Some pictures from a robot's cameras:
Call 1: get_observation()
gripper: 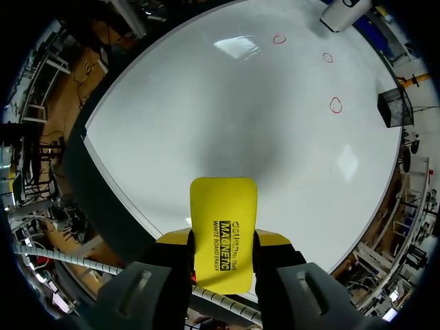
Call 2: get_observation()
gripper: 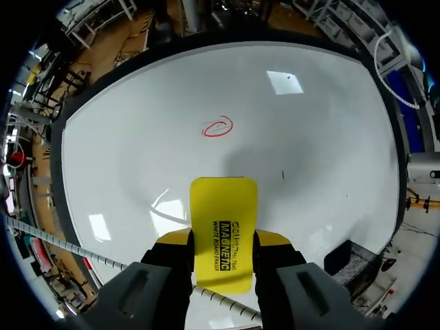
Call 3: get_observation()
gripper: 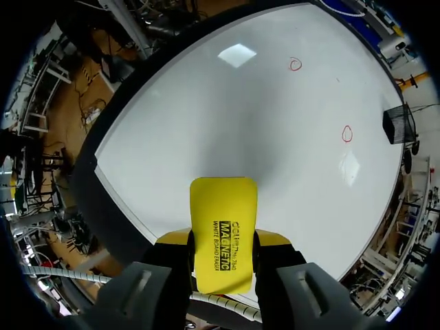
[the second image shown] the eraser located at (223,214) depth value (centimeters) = 8.9
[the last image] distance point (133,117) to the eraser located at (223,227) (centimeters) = 21.3
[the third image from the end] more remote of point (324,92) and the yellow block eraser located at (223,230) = point (324,92)
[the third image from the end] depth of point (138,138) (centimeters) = 17.9
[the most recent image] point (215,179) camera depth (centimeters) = 9.0
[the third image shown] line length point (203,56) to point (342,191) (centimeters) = 32.8
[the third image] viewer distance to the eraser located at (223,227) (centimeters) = 8.7
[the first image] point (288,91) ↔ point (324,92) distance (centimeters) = 7.3
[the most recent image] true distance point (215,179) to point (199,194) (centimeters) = 1.3
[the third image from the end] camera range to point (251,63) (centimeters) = 17.1
